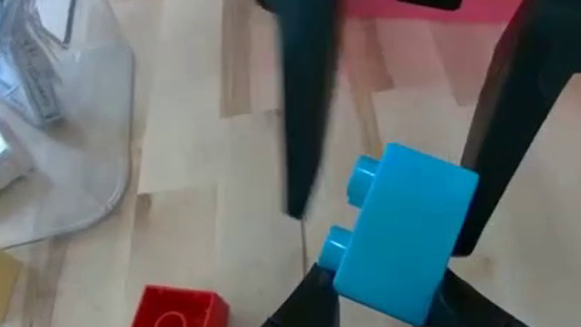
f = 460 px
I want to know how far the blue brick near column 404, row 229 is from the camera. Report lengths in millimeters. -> 80 millimeters
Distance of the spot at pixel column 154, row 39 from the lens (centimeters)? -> 32.3 centimeters
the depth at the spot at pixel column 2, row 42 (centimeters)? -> 17.2 centimeters
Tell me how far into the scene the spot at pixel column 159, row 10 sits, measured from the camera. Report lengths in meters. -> 0.340 meters
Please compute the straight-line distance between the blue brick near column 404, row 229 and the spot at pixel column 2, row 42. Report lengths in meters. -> 0.160 meters
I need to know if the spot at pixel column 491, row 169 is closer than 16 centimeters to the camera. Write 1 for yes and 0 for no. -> 1
